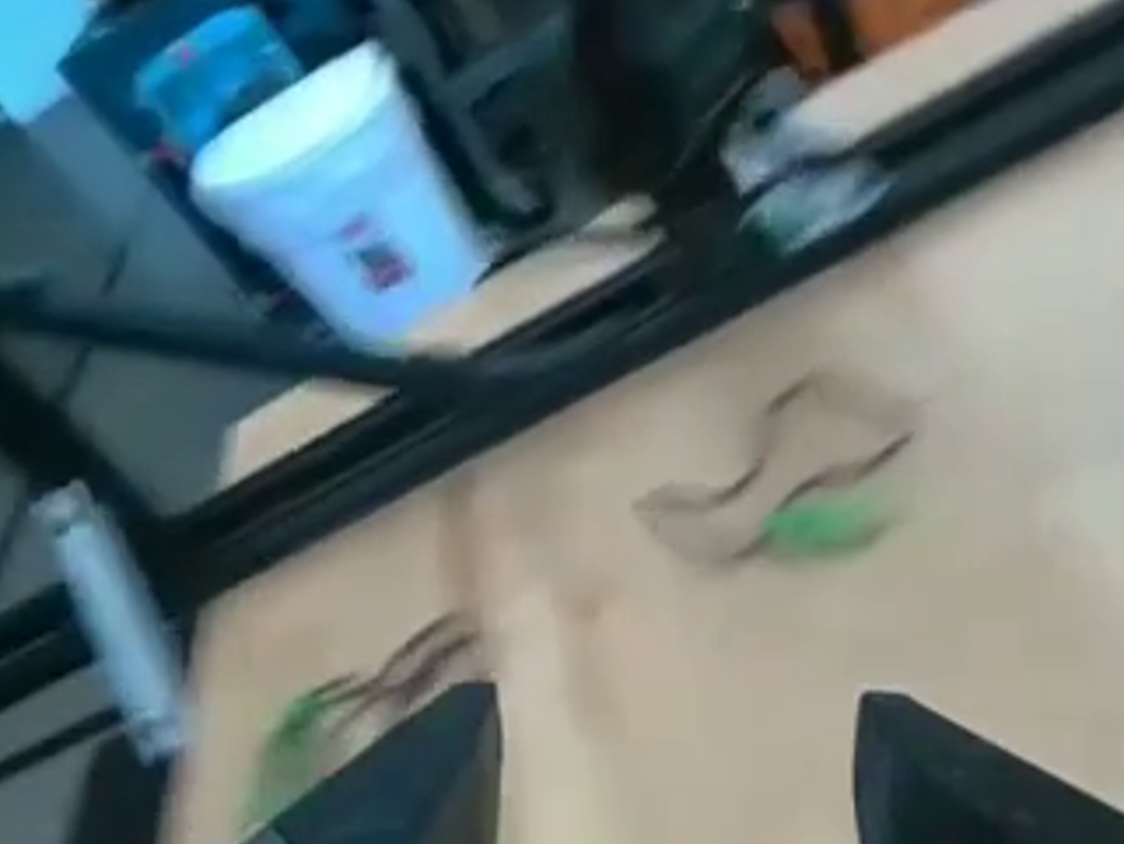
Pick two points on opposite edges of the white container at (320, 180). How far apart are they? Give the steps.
Physical size ≈ 39.3 cm
Opposite edges: (271, 260), (433, 155)
Apparent size = √((433 - 271)² + (260 - 155)²) = 193 px
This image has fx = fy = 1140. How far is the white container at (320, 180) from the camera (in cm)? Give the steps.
Depth = focal length × physical size / apparent size = 1140 × 39.3 / 193 = 232.1 cm
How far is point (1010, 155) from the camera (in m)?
0.570
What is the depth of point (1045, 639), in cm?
38.8
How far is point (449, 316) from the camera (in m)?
0.743
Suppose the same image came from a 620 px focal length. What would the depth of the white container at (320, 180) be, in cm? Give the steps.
Depth = focal length × physical size / apparent size = 620 × 39.3 / 193 = 126.2 cm
